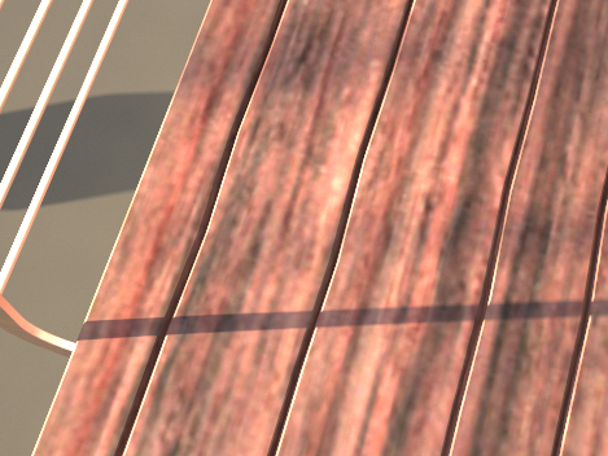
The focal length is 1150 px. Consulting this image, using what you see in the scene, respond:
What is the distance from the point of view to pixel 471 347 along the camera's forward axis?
1.30 metres

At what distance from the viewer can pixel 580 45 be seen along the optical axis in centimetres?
143

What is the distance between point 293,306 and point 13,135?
34.0 feet

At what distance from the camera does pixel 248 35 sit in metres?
1.48

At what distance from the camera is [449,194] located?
1.37m

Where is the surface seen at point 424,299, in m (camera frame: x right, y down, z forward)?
(0.14, 0.08, 1.32)

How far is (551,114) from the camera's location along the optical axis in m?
1.40

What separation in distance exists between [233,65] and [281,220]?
228 mm

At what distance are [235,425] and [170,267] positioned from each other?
21cm

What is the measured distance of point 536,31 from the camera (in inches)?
57.0

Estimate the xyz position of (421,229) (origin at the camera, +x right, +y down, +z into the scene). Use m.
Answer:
(0.14, 0.00, 1.35)

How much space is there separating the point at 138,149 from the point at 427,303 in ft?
32.6

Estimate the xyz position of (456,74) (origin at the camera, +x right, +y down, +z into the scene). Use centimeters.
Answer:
(19, -19, 143)

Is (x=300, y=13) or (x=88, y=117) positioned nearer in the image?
(x=300, y=13)

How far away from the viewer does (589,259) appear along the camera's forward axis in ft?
4.32

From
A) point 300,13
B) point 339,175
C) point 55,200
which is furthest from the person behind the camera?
point 55,200

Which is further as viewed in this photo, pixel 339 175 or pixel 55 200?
pixel 55 200

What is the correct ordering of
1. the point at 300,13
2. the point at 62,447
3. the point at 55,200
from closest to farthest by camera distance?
the point at 62,447 < the point at 300,13 < the point at 55,200

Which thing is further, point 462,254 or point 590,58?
point 590,58

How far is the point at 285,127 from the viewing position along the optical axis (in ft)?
4.67

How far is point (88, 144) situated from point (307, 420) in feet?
33.2

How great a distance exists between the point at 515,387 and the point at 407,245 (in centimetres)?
21

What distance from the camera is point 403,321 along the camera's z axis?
1.31 meters
